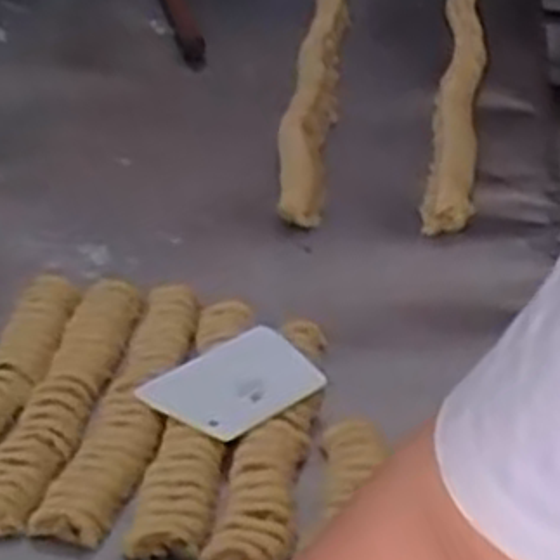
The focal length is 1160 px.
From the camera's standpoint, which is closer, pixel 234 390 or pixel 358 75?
pixel 234 390

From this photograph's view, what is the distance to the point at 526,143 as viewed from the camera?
1.257 meters

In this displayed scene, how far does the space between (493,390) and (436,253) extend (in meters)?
0.730

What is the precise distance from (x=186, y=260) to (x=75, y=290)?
0.107m

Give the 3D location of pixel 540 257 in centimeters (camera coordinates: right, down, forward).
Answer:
(23.3, -1.9, 105.5)

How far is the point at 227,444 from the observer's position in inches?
32.29

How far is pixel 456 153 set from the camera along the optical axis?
1.225m

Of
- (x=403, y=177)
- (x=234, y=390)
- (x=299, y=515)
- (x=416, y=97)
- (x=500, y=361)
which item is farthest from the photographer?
(x=416, y=97)

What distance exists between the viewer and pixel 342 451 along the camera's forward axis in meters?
0.812

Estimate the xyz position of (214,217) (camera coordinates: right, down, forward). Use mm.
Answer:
(-63, -59, 1113)

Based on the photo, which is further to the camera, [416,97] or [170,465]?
[416,97]

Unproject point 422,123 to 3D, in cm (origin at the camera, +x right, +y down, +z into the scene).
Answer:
(15.5, -17.0, 129.4)

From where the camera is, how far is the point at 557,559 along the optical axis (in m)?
0.341

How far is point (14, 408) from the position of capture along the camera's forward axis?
2.836ft

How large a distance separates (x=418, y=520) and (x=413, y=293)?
64.3 cm

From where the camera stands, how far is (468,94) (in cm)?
129.9

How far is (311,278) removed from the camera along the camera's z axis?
3.421 feet

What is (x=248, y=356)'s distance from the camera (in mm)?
905

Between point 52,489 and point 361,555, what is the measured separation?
41.9 centimetres

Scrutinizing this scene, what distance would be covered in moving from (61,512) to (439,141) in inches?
25.84

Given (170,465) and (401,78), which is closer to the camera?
(170,465)

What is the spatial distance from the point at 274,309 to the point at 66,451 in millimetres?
241

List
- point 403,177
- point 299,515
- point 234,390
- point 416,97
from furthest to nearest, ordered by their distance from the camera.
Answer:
point 416,97
point 403,177
point 234,390
point 299,515
